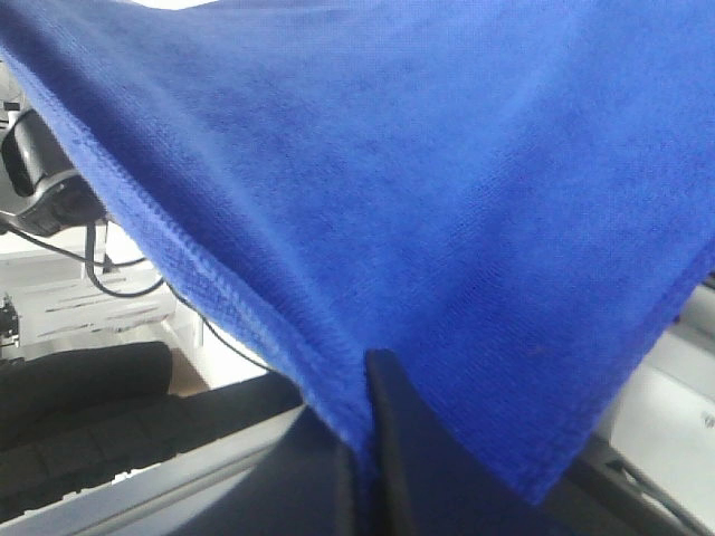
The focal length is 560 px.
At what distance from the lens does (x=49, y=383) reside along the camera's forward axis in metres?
0.94

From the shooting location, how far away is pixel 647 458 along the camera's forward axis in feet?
1.50

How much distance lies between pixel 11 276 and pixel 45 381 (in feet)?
1.57

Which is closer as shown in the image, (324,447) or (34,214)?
(324,447)

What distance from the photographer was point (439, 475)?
0.07 meters

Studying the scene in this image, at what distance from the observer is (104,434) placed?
1.364 ft

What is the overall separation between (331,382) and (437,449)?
0.03 m

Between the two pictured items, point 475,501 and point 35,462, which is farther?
point 35,462

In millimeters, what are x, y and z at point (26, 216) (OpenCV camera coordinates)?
(-250, -25, 426)

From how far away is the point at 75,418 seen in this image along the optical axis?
3.149 ft

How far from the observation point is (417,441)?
0.270 feet

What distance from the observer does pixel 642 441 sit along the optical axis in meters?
0.46

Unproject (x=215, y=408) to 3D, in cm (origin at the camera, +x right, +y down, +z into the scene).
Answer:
(-11.7, 13.2, 46.3)

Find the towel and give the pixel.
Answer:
(447, 189)

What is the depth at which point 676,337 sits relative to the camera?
43.2cm

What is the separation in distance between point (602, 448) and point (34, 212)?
19.23 inches

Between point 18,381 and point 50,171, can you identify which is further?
point 18,381
